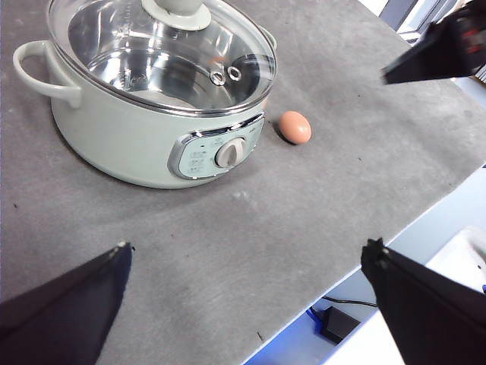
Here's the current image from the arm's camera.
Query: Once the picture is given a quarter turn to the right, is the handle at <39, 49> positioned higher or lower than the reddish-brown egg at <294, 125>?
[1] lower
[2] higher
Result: [2] higher
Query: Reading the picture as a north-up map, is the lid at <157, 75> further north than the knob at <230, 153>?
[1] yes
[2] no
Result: [1] yes
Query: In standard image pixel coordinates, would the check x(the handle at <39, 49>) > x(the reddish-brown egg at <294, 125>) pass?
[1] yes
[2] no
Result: [2] no
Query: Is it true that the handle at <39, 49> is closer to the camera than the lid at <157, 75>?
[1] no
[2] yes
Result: [2] yes
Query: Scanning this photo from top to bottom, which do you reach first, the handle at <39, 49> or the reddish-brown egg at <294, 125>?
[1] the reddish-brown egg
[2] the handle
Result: [2] the handle
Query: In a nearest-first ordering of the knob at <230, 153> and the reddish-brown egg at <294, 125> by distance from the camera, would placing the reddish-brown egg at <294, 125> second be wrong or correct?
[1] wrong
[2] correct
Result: [2] correct
